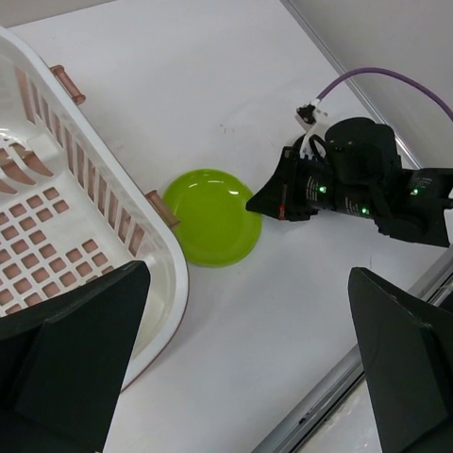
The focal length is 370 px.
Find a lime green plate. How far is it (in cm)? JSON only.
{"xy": [218, 233], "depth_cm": 54.7}
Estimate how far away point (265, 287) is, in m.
0.55
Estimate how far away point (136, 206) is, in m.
0.36
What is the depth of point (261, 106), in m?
0.65
